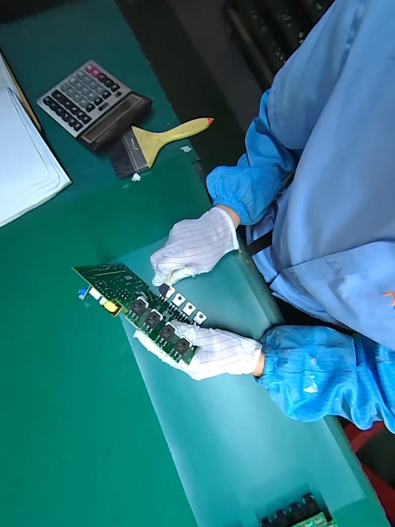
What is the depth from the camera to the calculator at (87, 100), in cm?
40.9
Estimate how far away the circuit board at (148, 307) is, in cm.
31.0
